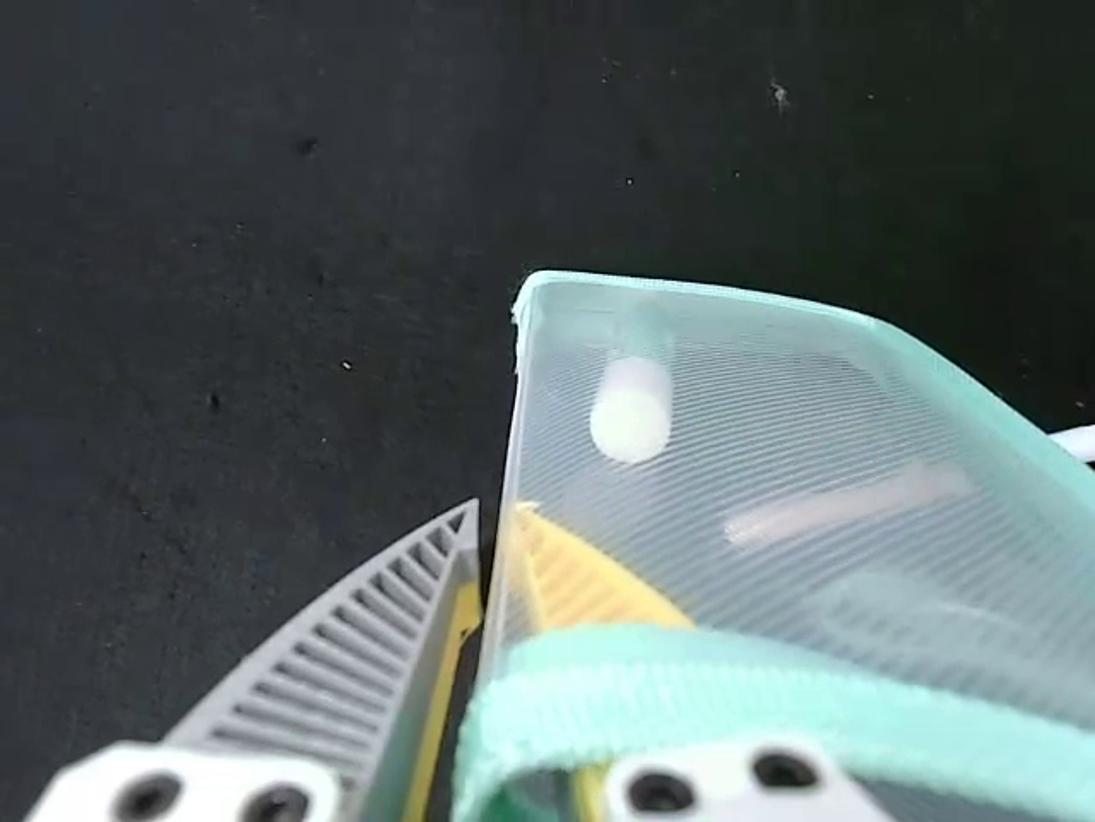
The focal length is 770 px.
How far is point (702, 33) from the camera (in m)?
0.25
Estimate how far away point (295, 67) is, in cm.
24.3
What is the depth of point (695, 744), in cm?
7.7
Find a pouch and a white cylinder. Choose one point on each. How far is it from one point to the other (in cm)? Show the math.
Pouch: pixel (772, 461), depth ≈ 20.1 cm
White cylinder: pixel (628, 411), depth ≈ 21.0 cm
Gap across the image ≈ 3.8 cm
Depth gap = 21.0 − 20.1 = 0.9 cm
Straight-line distance = √(gap across the image² + depth gap²) = √(3.8² + 0.9²) = 3.9 cm
